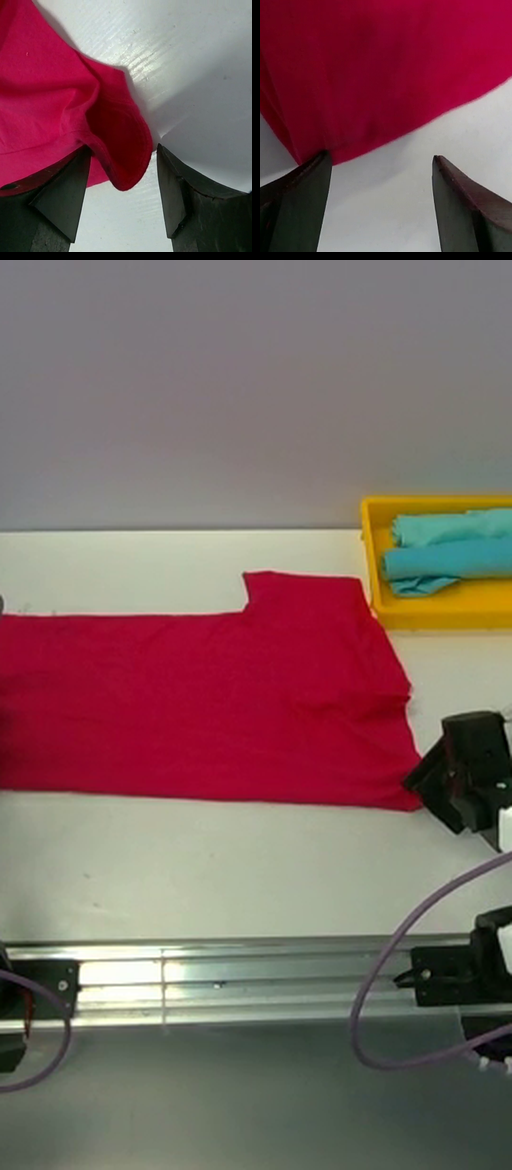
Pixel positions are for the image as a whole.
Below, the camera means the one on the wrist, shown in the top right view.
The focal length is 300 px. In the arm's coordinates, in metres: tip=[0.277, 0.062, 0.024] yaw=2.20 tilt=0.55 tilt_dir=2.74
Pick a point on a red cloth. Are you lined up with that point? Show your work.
Red cloth: pixel (401, 30)
Spot straight below the gripper: (369, 144)
Offset right in the picture ≈ 0.019 m
Offset up in the picture ≈ 0.058 m
Picture right, in the arm's axes = (cos(yaw), sin(yaw)) = (cos(2.20), sin(2.20)) = (-0.589, 0.808)
Picture up, in the arm's axes = (-sin(yaw), cos(yaw)) = (-0.808, -0.589)
Move = offset right × picture right + offset up × picture up = 0.019 × (-0.589, 0.808) + 0.058 × (-0.808, -0.589) = (-0.058, -0.019) m
Goal = tip + move = (0.277, 0.062) + (-0.058, -0.019) = (0.219, 0.043) m
Length of the move = √((-0.058)² + (-0.019)²) = 0.061 m
Lined up (within 0.02 m)? 0.061 ≥ 0.02, so no
